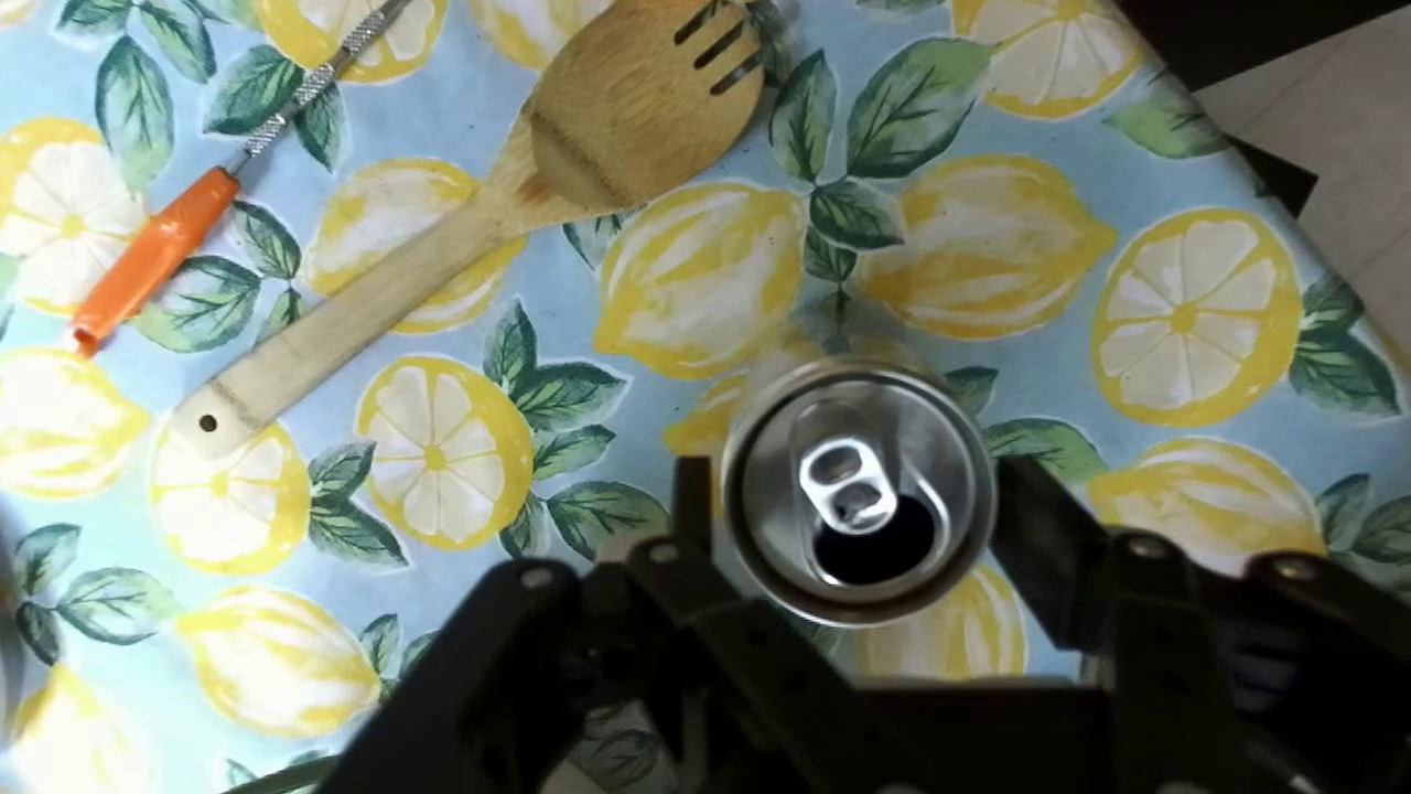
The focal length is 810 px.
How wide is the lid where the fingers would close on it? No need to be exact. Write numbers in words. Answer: Five centimetres
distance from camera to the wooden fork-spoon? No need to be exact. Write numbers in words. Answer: Twenty-nine centimetres
